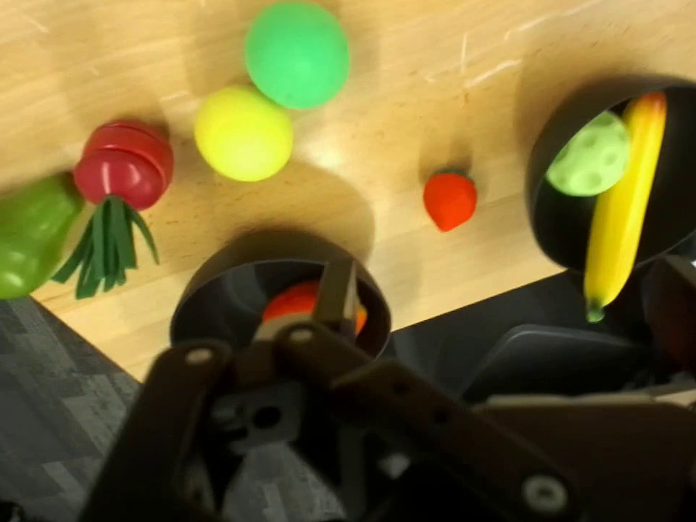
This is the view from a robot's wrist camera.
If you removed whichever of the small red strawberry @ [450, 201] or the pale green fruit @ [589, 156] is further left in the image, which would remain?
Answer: the pale green fruit
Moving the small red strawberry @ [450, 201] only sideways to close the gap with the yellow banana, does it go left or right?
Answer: right
